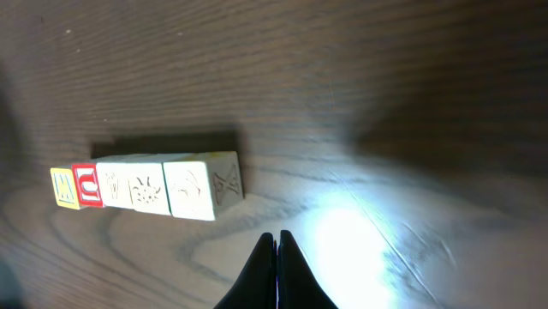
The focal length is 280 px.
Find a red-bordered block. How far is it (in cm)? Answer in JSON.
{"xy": [86, 180], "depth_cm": 18.4}
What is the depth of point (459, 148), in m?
0.112
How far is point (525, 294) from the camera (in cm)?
11.1
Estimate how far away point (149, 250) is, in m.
0.217
